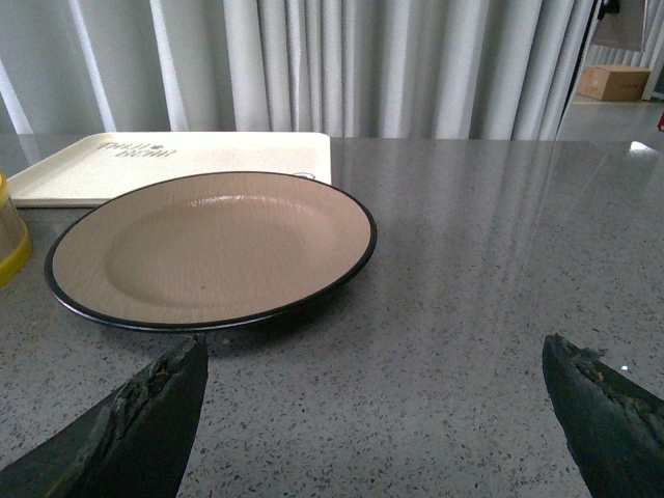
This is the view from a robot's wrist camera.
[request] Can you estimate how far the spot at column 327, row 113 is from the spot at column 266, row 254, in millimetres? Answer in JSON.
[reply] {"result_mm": 443}
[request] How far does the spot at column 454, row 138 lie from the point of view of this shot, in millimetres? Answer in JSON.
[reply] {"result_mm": 715}
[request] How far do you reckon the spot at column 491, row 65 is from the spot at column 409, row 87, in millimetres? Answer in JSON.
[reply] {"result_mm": 140}
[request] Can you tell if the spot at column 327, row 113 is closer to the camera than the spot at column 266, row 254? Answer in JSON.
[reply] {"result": false}
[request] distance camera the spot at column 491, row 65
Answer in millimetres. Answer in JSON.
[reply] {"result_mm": 677}
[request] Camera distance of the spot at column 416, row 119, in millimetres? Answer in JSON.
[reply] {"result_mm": 721}
